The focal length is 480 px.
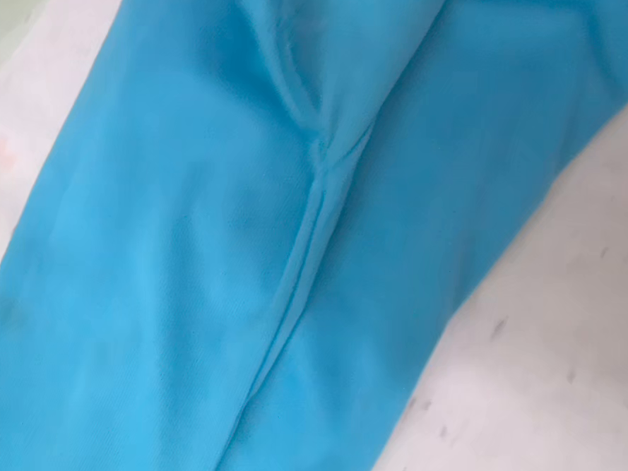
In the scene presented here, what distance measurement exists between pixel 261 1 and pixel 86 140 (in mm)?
96

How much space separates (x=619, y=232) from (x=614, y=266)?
0.011 m

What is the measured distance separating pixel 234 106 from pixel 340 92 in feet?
0.141

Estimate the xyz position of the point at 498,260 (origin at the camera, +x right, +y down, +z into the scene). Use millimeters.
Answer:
(65, 10, 186)

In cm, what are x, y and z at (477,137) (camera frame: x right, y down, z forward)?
(5.5, -3.0, 18.4)

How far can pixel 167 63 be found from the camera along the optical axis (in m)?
0.197

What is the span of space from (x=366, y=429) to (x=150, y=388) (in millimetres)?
91

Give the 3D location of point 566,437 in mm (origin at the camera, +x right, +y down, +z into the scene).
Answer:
(87, 67, 175)

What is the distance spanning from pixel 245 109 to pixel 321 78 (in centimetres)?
3.3

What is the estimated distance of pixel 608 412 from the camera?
0.174 metres

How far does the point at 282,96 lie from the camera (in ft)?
0.584

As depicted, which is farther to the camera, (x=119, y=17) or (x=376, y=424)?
(x=119, y=17)

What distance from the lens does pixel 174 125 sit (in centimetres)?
19.7

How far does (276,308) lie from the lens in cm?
18.7

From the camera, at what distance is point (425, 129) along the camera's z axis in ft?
0.612

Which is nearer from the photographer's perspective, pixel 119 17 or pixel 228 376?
pixel 228 376

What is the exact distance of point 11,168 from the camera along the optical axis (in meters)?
0.218

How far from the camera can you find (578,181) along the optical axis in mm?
187

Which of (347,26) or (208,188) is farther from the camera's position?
(208,188)

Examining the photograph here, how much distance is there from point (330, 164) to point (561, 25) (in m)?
0.084

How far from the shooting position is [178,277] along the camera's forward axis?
0.195 meters
